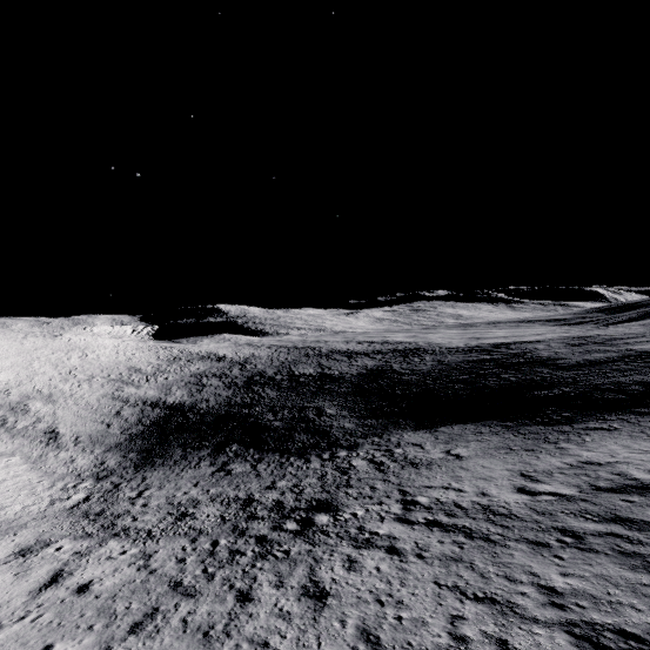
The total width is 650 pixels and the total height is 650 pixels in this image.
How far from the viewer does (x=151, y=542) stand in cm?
1744

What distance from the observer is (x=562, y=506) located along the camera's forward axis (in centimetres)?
1331

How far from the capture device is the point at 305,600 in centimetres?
1008

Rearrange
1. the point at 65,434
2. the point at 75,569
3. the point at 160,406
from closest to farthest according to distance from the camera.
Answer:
the point at 75,569 → the point at 65,434 → the point at 160,406

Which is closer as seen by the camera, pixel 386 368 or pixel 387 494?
pixel 387 494

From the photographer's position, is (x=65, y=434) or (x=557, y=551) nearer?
(x=557, y=551)

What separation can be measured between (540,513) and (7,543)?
25568 millimetres

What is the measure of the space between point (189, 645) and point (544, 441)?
20.5 metres

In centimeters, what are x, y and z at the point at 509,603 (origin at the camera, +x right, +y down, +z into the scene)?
(408, 619, 849)

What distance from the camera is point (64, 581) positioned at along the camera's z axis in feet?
45.9

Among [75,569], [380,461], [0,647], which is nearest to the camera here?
[0,647]

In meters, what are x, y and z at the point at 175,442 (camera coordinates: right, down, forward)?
(-16.77, 13.25, 42.30)

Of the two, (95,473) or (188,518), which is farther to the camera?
(95,473)

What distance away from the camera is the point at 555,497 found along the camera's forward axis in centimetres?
1415

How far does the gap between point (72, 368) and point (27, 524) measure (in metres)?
51.7

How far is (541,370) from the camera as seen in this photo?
39946 mm

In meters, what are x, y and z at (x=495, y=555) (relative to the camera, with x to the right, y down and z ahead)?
(4.80, 6.52, 10.78)

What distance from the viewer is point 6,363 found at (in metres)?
61.8

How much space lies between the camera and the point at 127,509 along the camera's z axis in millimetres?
24467

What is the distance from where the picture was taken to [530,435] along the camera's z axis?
77.8 ft

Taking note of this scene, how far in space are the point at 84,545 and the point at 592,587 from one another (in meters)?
20.6

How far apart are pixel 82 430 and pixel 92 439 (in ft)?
9.49

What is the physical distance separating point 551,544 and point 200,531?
14643 mm
